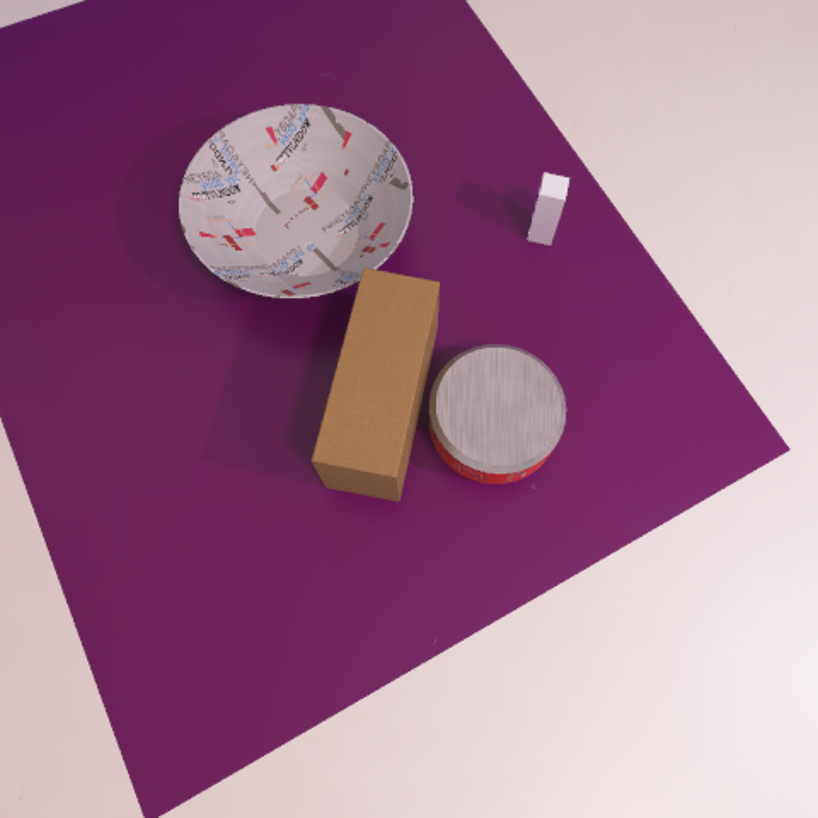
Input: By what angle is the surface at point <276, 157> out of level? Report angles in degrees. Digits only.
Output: 46
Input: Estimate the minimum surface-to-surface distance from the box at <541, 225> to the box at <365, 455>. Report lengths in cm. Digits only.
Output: 10
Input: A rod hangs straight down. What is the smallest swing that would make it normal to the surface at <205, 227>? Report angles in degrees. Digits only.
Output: 47
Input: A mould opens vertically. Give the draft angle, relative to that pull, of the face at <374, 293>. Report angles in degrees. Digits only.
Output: 90
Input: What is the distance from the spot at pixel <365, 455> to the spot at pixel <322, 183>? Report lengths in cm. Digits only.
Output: 23
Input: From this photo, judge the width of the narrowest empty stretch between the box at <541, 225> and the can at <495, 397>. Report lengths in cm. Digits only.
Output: 10
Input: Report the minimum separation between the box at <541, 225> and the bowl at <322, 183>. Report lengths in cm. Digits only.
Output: 8
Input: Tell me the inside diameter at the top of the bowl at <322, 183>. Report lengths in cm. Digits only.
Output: 15
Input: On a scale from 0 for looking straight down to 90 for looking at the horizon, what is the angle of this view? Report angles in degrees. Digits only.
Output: 20
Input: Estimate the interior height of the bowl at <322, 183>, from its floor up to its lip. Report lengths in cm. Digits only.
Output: 4
